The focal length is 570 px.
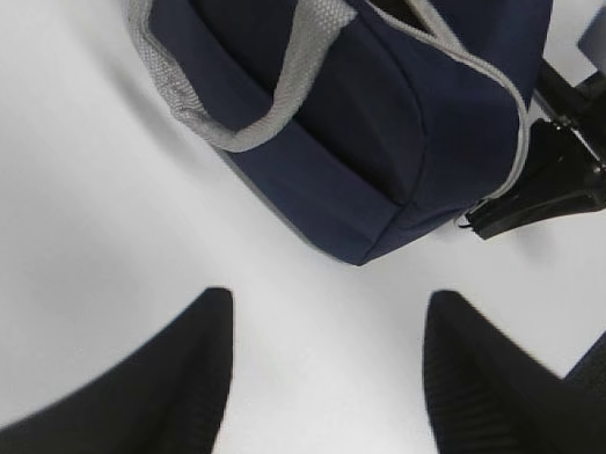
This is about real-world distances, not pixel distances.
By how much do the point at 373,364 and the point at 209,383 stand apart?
0.252 meters

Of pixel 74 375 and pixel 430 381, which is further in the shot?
pixel 74 375

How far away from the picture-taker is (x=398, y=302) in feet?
1.141

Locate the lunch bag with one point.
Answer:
(359,92)

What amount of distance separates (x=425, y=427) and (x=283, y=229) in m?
0.143

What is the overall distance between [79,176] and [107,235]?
44 millimetres

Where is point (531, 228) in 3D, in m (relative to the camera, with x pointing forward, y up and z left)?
(0.357, -0.001, -0.144)

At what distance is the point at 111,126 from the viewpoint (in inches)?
14.94

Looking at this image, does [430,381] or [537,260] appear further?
[537,260]

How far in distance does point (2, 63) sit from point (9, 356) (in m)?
0.195

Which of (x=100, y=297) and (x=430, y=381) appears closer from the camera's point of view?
(x=430, y=381)

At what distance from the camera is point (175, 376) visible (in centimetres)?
8.2

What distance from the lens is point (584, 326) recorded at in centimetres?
34.1

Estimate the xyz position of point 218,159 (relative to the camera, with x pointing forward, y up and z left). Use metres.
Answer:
(0.373, 0.044, 0.055)

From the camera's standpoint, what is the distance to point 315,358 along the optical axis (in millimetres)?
341

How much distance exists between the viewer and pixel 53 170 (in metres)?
0.372

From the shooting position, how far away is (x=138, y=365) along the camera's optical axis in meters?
0.086

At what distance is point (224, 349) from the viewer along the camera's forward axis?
0.111 meters
